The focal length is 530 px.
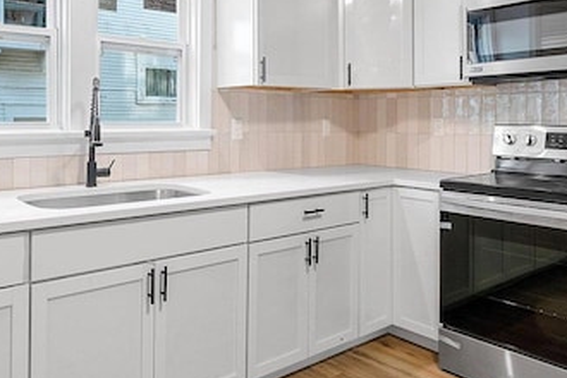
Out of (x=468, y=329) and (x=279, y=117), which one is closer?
(x=468, y=329)

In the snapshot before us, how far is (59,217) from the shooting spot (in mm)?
1678

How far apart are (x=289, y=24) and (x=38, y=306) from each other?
2.01 metres

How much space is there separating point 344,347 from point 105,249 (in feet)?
5.17

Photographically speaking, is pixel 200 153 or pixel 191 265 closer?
pixel 191 265

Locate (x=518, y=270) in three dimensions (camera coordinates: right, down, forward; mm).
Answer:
(989, 334, 2580)

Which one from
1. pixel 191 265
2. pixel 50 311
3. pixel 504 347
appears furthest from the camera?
pixel 504 347

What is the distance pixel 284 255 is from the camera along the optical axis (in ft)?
8.29

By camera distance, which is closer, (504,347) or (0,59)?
(0,59)

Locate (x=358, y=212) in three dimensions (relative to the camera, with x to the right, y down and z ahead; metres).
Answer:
(0.37, 0.11, 2.91)

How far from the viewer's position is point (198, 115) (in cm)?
295

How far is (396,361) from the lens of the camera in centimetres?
294

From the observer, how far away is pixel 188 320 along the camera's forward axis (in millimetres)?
2162

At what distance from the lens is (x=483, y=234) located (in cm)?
266

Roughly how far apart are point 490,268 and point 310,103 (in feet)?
4.89

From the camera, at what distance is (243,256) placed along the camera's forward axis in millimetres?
2333

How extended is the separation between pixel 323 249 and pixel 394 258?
527 mm

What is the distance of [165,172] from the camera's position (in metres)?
2.79

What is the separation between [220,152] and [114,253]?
130 cm

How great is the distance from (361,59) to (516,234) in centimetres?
133

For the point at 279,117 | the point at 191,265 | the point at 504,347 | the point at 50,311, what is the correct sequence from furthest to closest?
the point at 279,117
the point at 504,347
the point at 191,265
the point at 50,311

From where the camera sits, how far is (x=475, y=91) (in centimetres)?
332

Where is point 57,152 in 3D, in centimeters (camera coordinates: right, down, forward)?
(-105, -17, 235)
